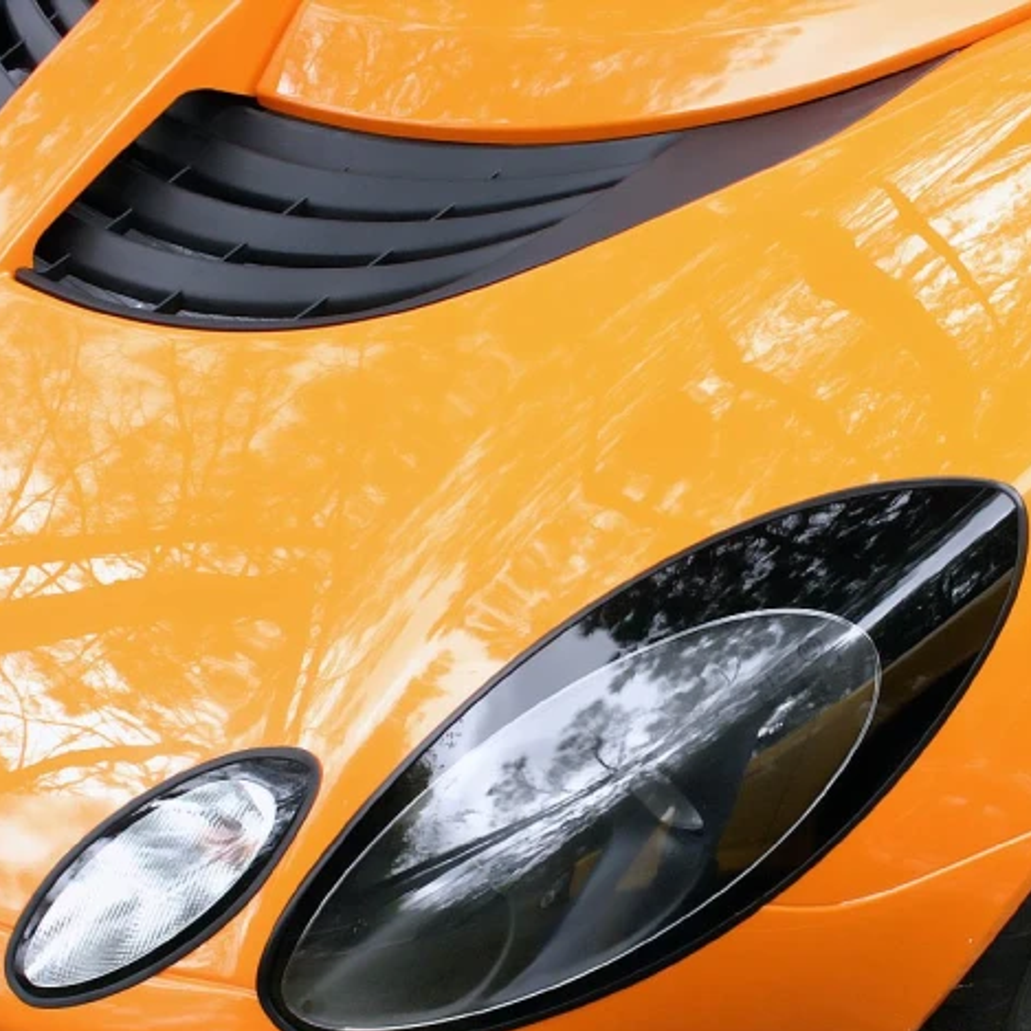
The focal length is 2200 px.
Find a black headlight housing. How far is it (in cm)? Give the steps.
Position in the image: (649, 770)
Opposite edges: (286, 1027), (1018, 506)
Apparent size = sqrt((1018 - 286)**2 + (1027 - 506)**2) = 898 px
Physical size ~ 44.1 cm
Depth = focal length * physical size / apparent size = 2200 * 44.1 / 898 = 108.0 cm
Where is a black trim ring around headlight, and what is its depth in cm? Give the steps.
Position in the image: (741, 572)
Opposite edges: (280, 1021), (1018, 500)
Apparent size = sqrt((1018 - 280)**2 + (1021 - 500)**2) = 903 px
Physical size ~ 44.8 cm
Depth = focal length * physical size / apparent size = 2200 * 44.8 / 903 = 109.1 cm
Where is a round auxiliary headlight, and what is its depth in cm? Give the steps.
Position in the image: (159, 878)
Opposite edges: (16, 990), (311, 759)
Apparent size = sqrt((311 - 16)**2 + (990 - 759)**2) = 375 px
Physical size ~ 18.3 cm
Depth = focal length * physical size / apparent size = 2200 * 18.3 / 375 = 107.4 cm
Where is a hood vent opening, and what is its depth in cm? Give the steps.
Position in the image: (372, 207)
Opposite edges: (36, 253), (919, 75)
Apparent size = sqrt((919 - 36)**2 + (253 - 75)**2) = 901 px
Physical size ~ 51.4 cm
Depth = focal length * physical size / apparent size = 2200 * 51.4 / 901 = 125.5 cm
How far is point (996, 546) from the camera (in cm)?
109.7
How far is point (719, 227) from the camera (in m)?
1.19
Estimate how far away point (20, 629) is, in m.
1.12
